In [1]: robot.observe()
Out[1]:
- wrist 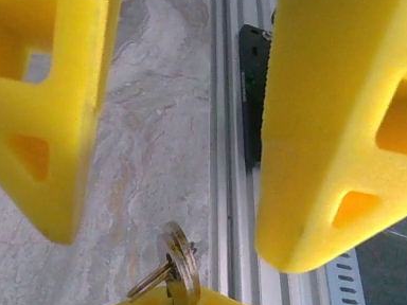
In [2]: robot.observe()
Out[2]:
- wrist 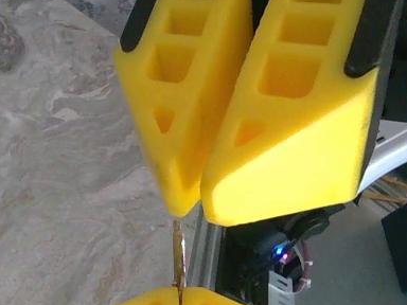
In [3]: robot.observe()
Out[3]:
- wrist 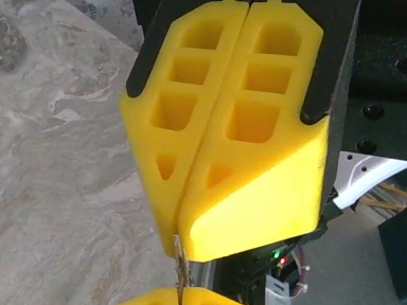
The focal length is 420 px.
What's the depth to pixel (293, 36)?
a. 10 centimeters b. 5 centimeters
a
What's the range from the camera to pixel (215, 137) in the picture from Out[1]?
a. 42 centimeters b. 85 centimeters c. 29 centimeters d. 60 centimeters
a
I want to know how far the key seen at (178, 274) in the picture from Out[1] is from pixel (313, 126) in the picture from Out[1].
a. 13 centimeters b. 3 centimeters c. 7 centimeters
b
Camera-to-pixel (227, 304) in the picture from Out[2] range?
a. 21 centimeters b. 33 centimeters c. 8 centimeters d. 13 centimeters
c
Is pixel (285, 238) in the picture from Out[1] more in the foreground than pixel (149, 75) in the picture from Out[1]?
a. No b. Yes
b
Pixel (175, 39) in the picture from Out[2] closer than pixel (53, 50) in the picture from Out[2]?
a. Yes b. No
a
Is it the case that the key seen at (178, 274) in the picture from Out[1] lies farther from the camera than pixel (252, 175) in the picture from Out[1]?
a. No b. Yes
a
